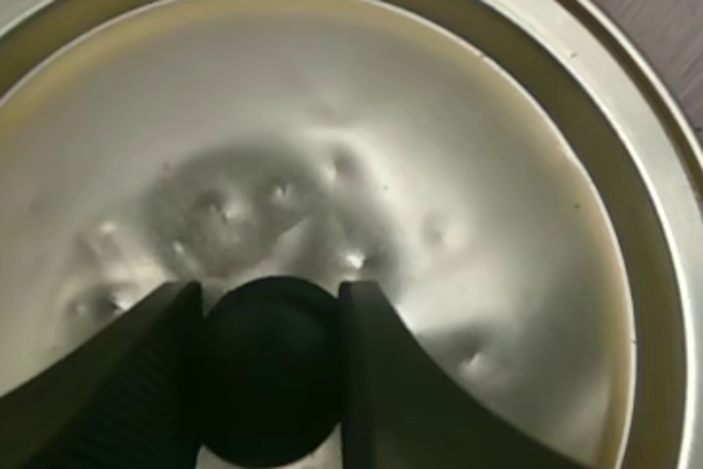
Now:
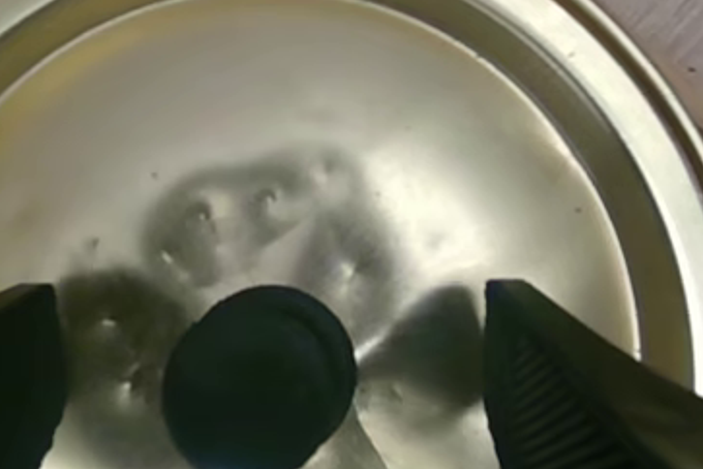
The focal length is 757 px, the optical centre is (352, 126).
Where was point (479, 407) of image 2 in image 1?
hidden
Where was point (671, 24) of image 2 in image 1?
[678, 87]
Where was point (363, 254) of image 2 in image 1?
moved
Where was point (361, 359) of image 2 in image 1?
hidden
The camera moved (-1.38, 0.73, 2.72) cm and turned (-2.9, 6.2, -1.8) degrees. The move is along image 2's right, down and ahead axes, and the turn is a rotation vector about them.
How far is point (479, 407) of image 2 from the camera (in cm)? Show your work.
Same point in image 1: hidden, so can't triangulate
Depth by eye ~ 13.2 cm
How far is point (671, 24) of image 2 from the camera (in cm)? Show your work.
Same point in image 1: (678, 87)
Lens distortion: small
Without the rotation = (678, 87) rotated by (2.9, -6.2, 1.8) degrees = (587, 59)
Parallax in x = 587 - 671 = -84 px
Pixels from centre = 587 - 352 = 235 px
Depth = (focal length * move right - pixels from centre * move ahead) / parallax = (757 * (-1.38) - 235 * 2.72) / (-84) = (-1044.66 - 639.2) / (-84) = -1683.86 / (-84) = 20.0 cm
